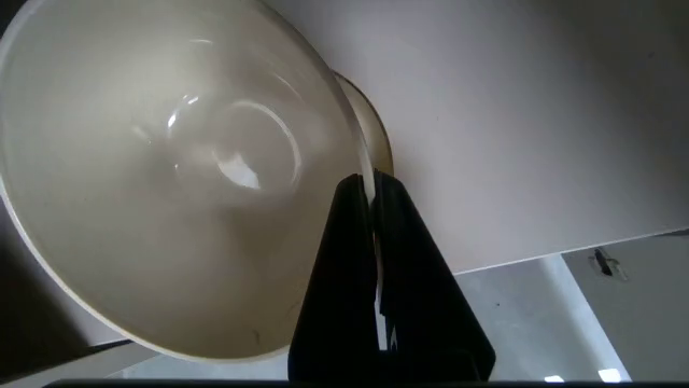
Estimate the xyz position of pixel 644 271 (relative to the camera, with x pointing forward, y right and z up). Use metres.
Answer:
(0.242, 0.208, -0.054)

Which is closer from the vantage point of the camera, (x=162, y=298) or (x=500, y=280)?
(x=162, y=298)

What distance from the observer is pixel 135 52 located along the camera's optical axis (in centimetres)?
14.7

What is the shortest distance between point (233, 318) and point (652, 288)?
27.3 centimetres

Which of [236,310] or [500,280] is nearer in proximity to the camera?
[236,310]

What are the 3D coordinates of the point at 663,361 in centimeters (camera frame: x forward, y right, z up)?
(25.9, 23.6, -12.4)

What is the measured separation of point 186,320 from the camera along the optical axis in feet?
0.539

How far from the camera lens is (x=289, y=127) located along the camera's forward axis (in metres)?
0.167

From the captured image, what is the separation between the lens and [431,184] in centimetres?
19.7

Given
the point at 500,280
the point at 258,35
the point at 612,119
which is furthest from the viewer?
the point at 500,280

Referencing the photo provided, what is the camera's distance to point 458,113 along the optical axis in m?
0.197

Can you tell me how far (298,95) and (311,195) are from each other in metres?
0.046

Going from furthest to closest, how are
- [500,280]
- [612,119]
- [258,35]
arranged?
[500,280], [612,119], [258,35]

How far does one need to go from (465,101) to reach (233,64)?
4.90 inches

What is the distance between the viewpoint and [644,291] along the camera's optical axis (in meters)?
0.251

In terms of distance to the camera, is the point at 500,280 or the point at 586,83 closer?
the point at 586,83

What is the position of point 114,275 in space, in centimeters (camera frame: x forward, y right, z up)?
(16.2, -10.6, -3.8)

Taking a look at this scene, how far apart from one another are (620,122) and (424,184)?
100 millimetres

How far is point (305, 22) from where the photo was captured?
225mm

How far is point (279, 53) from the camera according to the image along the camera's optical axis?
135 mm

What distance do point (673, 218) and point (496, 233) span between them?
77mm

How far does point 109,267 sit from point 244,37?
0.121m

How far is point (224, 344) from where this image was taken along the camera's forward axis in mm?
158
